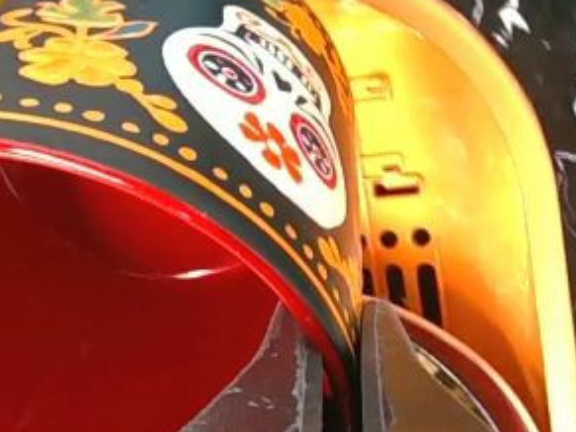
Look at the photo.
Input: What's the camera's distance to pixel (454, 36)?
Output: It's about 7.9 inches away.
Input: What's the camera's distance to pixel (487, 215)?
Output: It's about 13.7 inches away.
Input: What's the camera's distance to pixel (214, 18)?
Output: It's about 5.5 inches away.
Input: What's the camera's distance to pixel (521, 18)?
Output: It's about 13.6 inches away.
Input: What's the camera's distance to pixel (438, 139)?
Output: It's about 13.7 inches away.
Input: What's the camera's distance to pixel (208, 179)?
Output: It's about 4.2 inches away.
